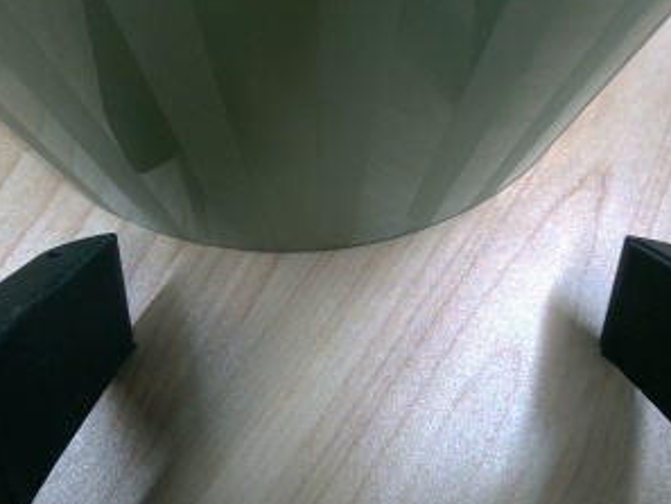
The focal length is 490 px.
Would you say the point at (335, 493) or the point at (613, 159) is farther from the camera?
The point at (613, 159).
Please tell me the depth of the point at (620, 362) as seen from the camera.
~3.5 inches.
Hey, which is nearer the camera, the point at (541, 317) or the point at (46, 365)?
The point at (46, 365).
